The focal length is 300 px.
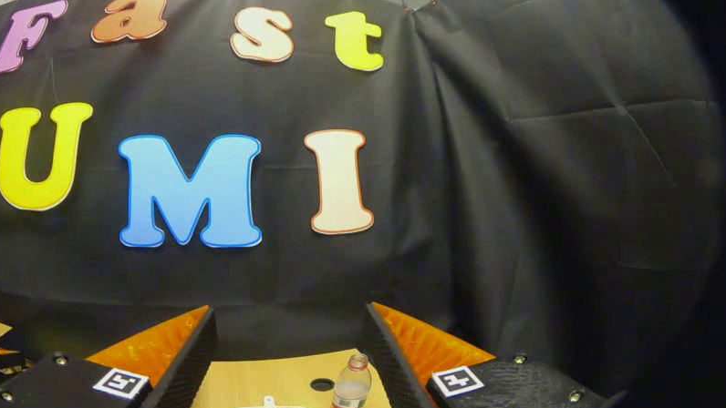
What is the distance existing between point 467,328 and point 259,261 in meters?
0.627

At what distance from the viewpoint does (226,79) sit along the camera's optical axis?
63.5 cm

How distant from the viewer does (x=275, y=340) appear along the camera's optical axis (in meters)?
0.645

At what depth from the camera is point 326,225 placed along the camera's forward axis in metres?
0.735

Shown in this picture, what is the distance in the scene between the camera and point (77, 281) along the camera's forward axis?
0.434 meters

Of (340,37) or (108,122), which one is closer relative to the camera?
(108,122)

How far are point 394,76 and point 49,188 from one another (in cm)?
109.1

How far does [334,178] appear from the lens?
0.756 m

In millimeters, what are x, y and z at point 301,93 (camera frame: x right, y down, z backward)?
(-156, -343, -740)

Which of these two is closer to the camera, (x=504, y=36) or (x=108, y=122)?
(x=108, y=122)

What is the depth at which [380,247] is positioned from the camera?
0.809m

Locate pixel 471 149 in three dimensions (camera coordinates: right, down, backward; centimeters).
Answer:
(33.2, -17.4, -83.2)

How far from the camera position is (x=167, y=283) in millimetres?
551

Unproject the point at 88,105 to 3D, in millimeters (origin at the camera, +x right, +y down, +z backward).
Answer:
(-651, -275, -440)

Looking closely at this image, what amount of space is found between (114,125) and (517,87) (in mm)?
1074

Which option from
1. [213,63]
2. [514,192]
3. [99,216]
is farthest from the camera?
[514,192]

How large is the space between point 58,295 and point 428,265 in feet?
3.381

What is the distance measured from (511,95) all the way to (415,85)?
1.147 feet

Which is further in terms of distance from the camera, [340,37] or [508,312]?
[340,37]

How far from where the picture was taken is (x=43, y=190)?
383mm

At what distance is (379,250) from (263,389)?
500 millimetres

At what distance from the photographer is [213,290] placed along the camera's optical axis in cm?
60.3

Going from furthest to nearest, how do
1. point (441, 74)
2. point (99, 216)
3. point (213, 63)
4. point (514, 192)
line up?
point (441, 74)
point (514, 192)
point (213, 63)
point (99, 216)
